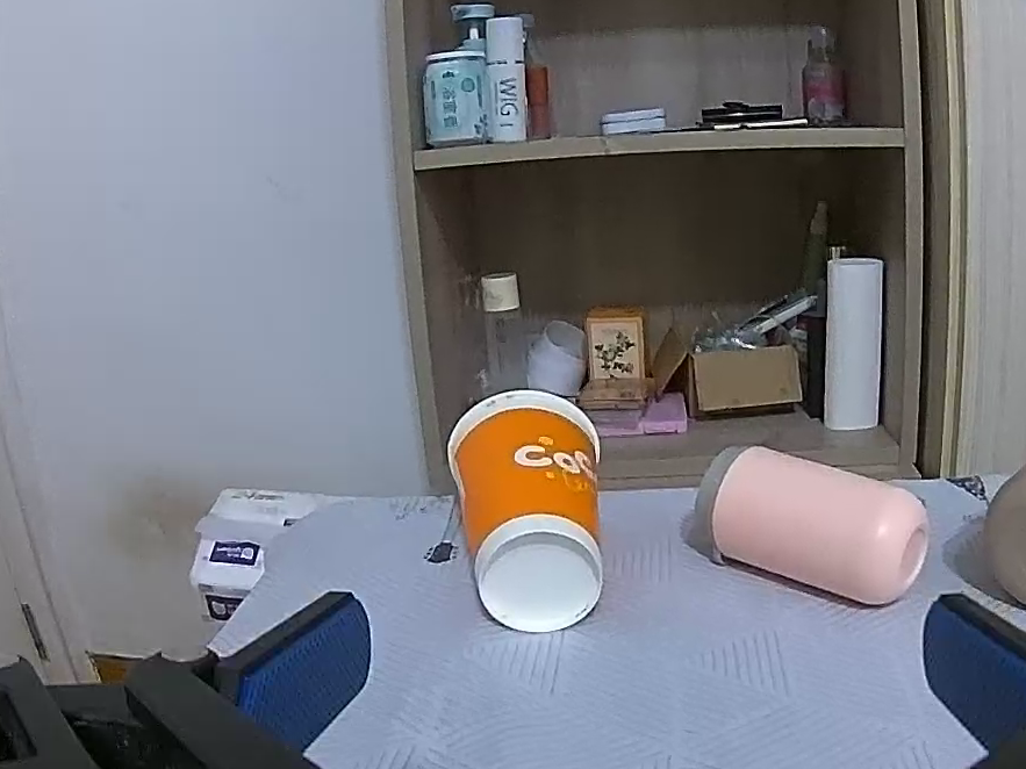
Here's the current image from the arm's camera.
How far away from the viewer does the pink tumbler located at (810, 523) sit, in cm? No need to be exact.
41cm
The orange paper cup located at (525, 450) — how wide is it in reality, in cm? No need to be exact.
7cm
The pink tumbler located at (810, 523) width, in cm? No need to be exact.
6cm
